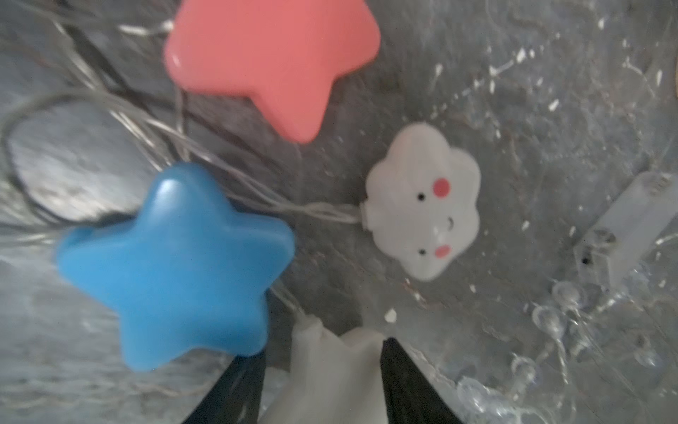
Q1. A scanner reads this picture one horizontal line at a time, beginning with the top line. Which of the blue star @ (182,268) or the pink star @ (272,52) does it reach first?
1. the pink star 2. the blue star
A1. 1. the pink star

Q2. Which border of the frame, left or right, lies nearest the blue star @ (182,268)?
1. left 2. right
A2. 1. left

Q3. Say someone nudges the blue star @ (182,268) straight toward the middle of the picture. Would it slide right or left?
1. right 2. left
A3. 1. right

